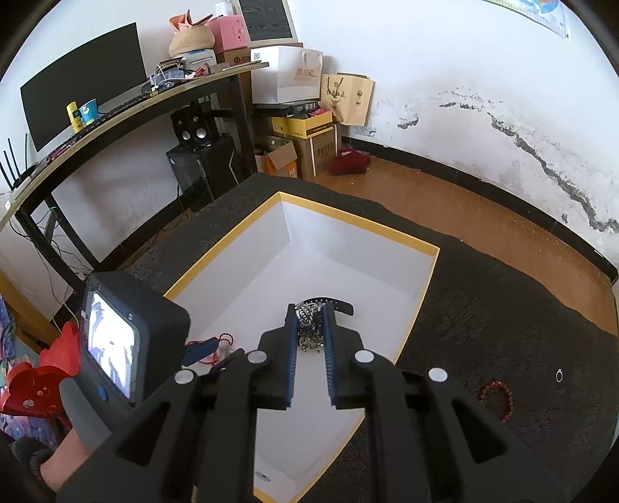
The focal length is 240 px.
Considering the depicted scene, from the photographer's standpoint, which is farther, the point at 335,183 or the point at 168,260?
the point at 335,183

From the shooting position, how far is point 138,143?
2.826ft

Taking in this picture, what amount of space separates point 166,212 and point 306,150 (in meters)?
0.896

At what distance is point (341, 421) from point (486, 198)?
1538 mm

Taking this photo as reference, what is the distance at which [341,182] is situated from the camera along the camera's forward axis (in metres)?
1.343

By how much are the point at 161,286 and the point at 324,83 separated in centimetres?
149.3

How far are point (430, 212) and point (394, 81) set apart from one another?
2.724ft

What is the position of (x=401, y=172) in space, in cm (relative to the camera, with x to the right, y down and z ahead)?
(58.2, -52.3, 138.9)

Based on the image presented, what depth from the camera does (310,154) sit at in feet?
4.176

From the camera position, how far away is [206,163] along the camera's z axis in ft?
3.020

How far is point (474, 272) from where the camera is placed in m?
0.340

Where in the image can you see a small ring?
[558,374]

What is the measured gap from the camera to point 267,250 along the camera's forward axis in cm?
37.2

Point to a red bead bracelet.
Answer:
[499,398]

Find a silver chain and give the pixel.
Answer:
(309, 329)

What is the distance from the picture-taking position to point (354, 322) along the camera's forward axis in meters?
0.307

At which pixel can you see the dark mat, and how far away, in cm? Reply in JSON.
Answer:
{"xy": [503, 309], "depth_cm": 28.4}

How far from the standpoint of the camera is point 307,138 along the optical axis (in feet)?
3.897

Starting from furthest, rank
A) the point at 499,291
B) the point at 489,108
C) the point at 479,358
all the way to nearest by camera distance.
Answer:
the point at 489,108
the point at 499,291
the point at 479,358

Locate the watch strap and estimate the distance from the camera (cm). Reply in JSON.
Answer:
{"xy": [341, 305], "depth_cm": 30.0}

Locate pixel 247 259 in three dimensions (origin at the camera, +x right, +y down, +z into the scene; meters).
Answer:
(-0.094, 0.009, 0.337)

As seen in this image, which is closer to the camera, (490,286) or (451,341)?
(451,341)
